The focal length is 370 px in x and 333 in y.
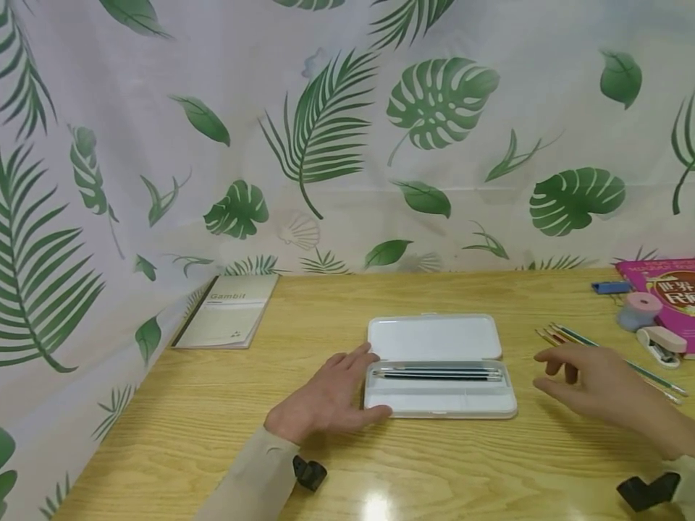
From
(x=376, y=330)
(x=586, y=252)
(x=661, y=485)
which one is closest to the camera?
(x=661, y=485)

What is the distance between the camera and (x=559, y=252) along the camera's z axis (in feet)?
2.229

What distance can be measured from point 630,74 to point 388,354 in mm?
522

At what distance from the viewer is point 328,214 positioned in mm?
670

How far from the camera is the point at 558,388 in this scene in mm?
433

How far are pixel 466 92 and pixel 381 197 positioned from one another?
214mm

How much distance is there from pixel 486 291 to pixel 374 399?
1.036ft

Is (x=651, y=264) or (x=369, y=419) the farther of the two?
(x=651, y=264)

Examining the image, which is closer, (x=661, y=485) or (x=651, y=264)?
(x=661, y=485)

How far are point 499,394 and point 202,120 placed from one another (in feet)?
1.912

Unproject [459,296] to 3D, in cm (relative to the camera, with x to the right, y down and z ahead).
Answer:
(20.7, 7.4, 68.6)

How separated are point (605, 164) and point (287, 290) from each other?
0.598 metres

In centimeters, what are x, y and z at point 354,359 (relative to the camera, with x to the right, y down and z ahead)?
(1.0, 15.7, 53.3)

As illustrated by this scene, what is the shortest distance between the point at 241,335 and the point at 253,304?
9.3cm

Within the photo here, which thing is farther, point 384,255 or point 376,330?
point 384,255

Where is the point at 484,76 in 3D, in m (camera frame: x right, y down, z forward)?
(0.179, -0.267, 0.483)

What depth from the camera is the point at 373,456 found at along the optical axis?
473 millimetres

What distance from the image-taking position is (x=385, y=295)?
71.3cm

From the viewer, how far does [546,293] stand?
26.05 inches

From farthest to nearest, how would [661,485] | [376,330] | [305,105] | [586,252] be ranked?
[586,252] > [376,330] > [305,105] > [661,485]

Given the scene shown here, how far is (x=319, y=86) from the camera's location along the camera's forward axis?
1.685 ft

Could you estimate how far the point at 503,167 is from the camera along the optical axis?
562 mm

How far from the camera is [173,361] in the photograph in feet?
2.132
